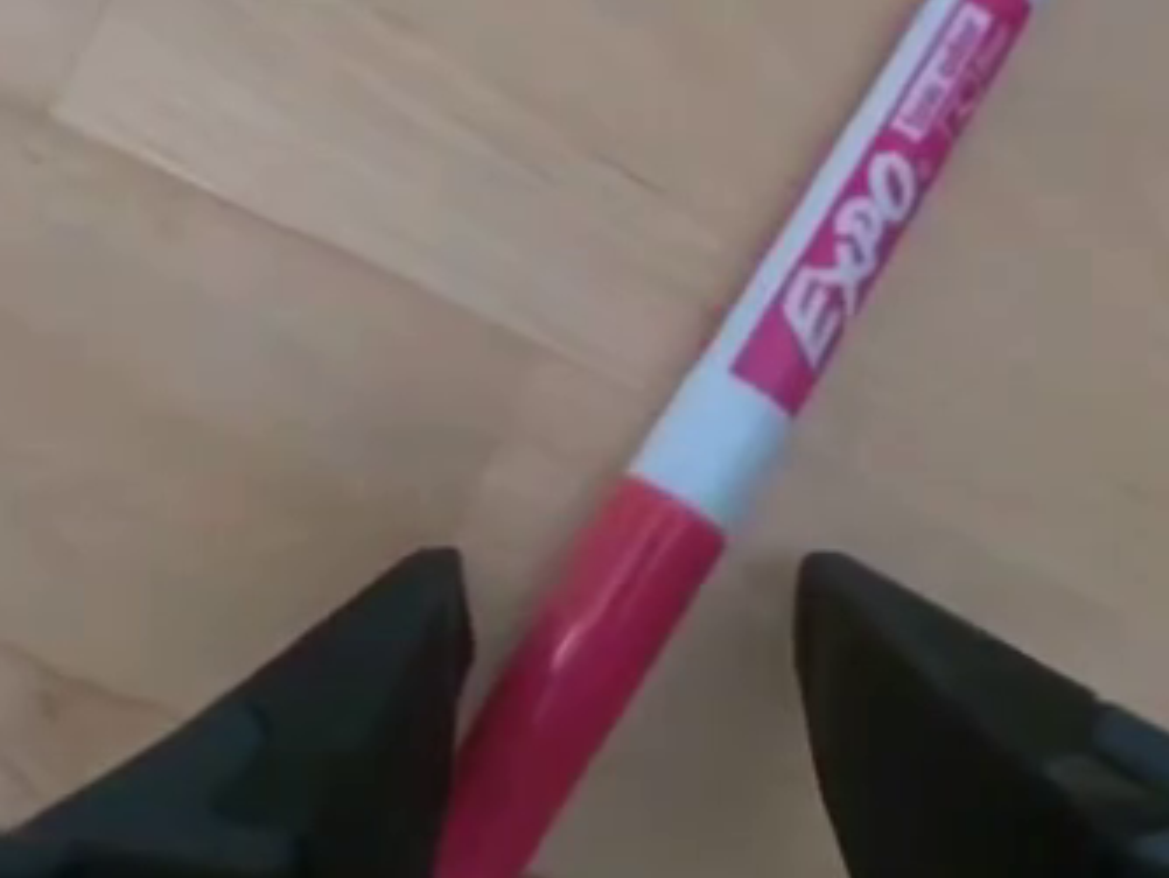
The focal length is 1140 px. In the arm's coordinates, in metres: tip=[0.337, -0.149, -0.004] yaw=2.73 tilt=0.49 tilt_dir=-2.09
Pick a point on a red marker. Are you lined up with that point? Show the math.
Red marker: pixel (792, 358)
Where the gripper would land: (636, 614)
Offset right in the image ≈ 0.015 m
Offset up in the image ≈ 0.024 m
Image right, in the arm's axes = (cos(yaw), sin(yaw)) = (cos(2.73), sin(2.73)) = (-0.916, 0.400)
Image up, in the arm's axes = (-sin(yaw), cos(yaw)) = (-0.400, -0.916)
Move = offset right × image right + offset up × image up = 0.015 × (-0.916, 0.400) + 0.024 × (-0.400, -0.916) = (-0.023, -0.016) m
New position = tip + move = (0.337, -0.149) + (-0.023, -0.016) = (0.314, -0.165) m
Length of the move = √((-0.023)² + (-0.016)²) = 0.028 m
Lined up (within 0.02 m)? 0.028 ≥ 0.02, so no
